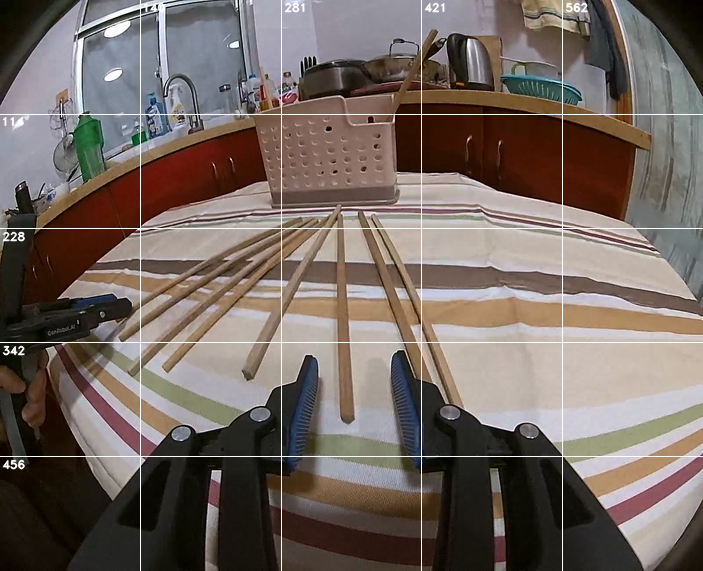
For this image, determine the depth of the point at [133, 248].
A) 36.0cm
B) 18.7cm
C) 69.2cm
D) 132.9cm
A)

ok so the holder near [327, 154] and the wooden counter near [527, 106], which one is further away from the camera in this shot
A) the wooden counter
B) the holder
A)

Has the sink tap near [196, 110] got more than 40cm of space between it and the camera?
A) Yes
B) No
A)

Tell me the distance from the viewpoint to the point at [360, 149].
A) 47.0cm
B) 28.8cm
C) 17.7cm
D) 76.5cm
B)

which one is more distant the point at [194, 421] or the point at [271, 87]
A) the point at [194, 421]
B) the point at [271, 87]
B)

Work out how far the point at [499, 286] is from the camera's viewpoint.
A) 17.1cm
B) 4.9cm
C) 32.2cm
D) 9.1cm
A)

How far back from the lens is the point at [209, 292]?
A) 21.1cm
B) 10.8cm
A)

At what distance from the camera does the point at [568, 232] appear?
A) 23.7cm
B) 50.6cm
A)

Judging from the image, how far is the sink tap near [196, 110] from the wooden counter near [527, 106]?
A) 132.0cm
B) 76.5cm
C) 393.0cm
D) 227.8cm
A)

